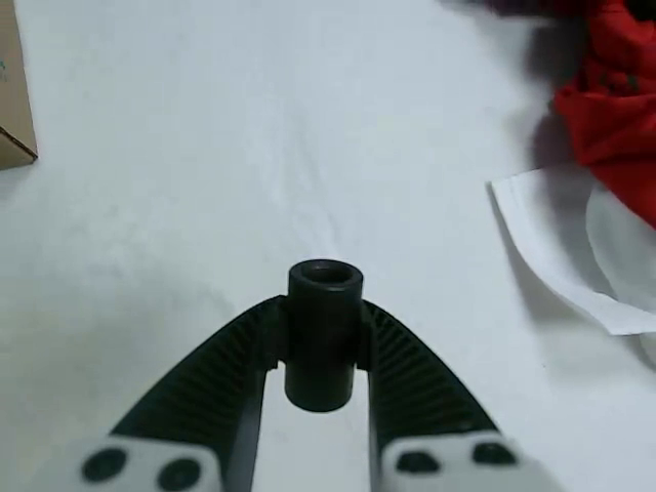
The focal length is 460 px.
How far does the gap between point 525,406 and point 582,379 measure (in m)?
0.036

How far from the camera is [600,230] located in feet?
0.845

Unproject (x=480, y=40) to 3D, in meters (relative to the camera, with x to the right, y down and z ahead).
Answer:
(0.095, -0.136, 0.305)

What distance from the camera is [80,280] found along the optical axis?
257 millimetres

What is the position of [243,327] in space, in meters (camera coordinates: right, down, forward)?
(-0.025, 0.022, 0.123)

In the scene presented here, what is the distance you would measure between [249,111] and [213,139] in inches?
1.14

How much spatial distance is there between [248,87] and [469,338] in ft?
0.664

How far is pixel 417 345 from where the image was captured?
117 mm

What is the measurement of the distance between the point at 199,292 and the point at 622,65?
0.261 metres

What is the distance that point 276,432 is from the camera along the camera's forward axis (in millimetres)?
241

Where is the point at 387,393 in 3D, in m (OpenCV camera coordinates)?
(0.011, 0.031, 0.097)

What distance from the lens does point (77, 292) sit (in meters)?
0.255

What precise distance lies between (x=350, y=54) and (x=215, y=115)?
95 mm

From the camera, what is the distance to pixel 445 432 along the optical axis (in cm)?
8.4

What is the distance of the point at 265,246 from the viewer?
0.872 ft

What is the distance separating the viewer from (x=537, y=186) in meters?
0.280

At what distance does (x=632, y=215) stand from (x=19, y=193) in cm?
33.7

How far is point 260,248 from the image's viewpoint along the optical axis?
0.871 feet
